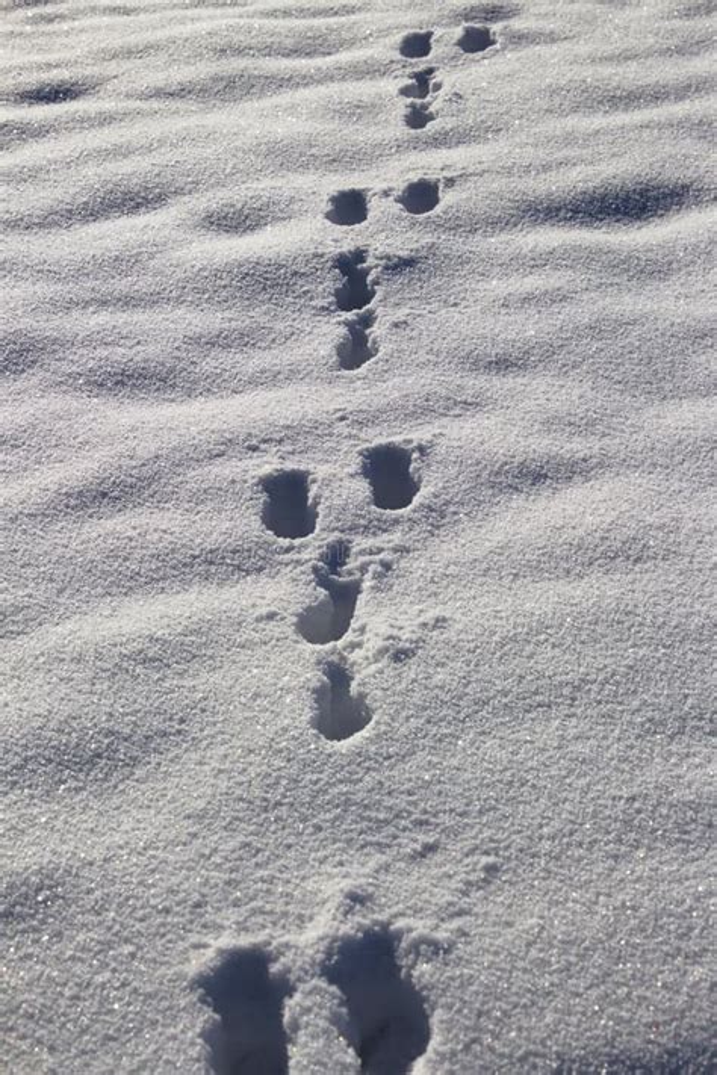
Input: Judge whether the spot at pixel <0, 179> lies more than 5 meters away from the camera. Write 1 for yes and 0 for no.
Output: 0
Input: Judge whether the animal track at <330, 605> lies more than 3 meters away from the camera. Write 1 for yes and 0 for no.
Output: 0
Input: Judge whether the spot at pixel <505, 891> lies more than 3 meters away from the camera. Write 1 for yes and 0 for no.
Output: 0
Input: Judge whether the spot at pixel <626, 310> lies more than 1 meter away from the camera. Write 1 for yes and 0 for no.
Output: 1
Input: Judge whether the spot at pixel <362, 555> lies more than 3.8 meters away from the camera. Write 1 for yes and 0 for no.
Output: 0
